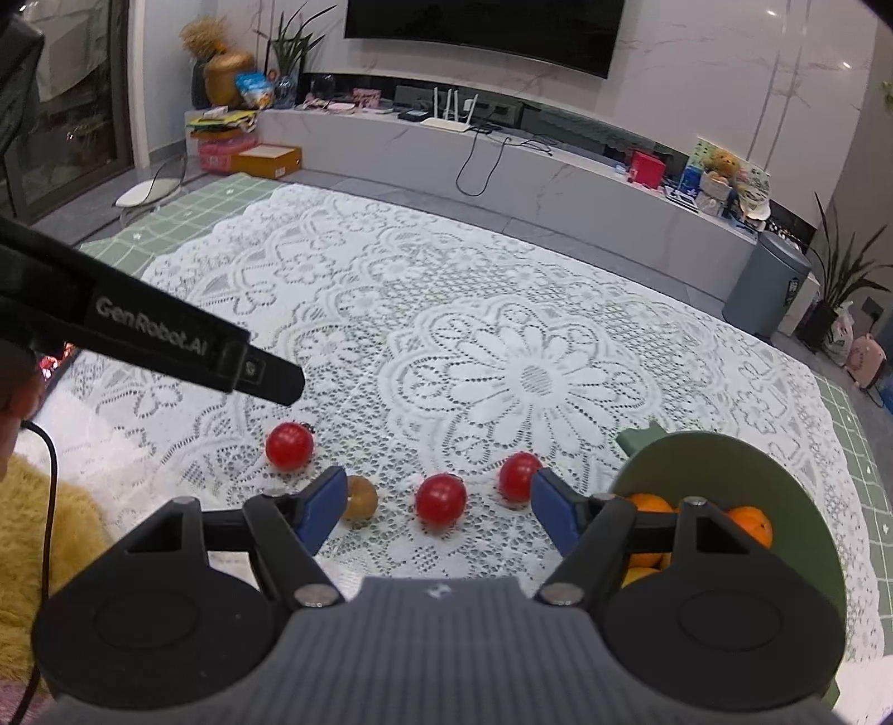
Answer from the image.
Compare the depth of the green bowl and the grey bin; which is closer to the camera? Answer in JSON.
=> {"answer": "green bowl"}
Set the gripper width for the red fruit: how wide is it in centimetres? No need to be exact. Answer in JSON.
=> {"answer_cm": 3}
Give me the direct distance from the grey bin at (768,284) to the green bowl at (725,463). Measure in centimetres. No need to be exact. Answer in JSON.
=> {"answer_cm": 147}
